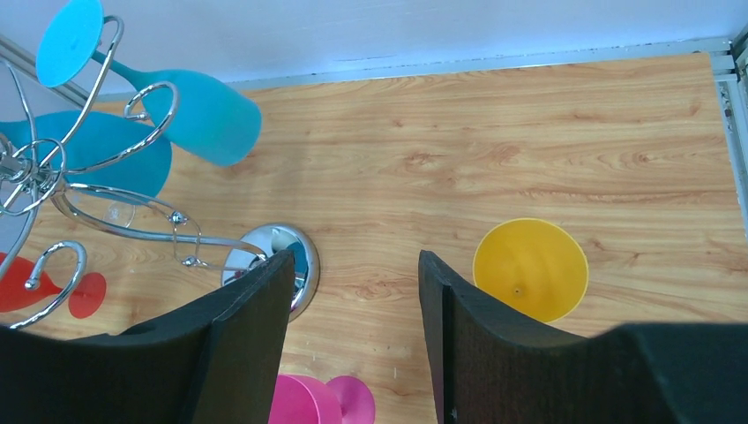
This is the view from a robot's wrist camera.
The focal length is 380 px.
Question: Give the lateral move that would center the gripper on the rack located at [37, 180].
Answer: 8 inches to the left

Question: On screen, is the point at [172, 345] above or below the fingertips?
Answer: below

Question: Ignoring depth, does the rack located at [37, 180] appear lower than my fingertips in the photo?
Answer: no

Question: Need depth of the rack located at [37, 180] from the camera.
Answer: 10 inches

